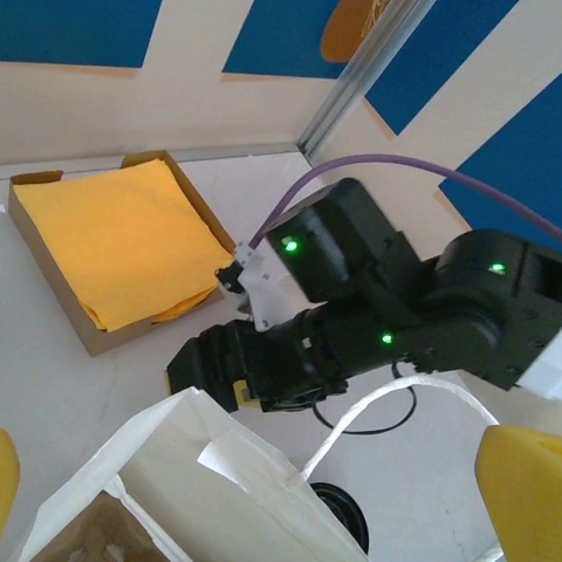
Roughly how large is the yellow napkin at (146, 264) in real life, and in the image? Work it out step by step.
Real size ≈ 19.6 cm
Edges: (93, 177), (177, 315)
Size in the image = √((177 − 93)² + (315 − 177)²) = 162 px
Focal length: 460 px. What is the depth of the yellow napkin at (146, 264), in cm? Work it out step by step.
Distance from the camera = focal length × real size ÷ size in the image = 460 × 19.6 ÷ 162 = 55.7 cm
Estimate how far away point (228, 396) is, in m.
0.344
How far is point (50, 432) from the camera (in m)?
0.426
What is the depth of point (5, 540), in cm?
36.9
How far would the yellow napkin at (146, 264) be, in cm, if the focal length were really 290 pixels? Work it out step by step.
Distance from the camera = focal length × real size ÷ size in the image = 290 × 19.6 ÷ 162 = 35.1 cm
